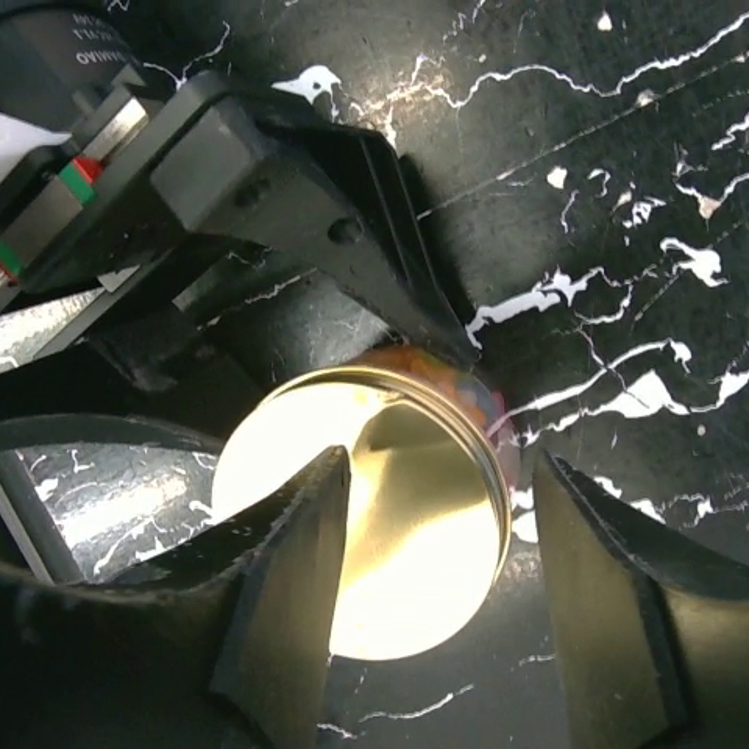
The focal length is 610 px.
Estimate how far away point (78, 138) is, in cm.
11.5
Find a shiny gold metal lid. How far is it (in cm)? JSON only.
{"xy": [426, 546], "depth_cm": 16.0}
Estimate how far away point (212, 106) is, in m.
0.105
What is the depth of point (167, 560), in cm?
8.1
